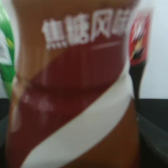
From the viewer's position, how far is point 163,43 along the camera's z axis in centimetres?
24.6

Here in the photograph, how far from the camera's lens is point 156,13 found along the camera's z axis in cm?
22.5

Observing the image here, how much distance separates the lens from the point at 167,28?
0.235 meters

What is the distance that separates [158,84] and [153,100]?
0.090ft

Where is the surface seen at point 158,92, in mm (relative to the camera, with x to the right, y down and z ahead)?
(120, 14, 286)

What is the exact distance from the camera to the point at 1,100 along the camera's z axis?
0.319 m

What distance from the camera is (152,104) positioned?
10.91 inches

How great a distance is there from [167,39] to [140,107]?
0.348 feet

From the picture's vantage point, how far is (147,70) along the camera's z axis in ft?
0.881

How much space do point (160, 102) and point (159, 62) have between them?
6.3 centimetres

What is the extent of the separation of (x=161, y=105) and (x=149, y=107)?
0.018m

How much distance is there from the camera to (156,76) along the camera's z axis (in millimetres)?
273

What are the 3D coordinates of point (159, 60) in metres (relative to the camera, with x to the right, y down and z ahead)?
(0.111, -0.035, 0.259)

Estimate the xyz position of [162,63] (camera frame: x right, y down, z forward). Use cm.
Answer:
(11.5, -3.1, 26.1)

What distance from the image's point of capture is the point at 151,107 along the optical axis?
0.891 feet

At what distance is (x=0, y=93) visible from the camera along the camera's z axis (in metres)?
0.321
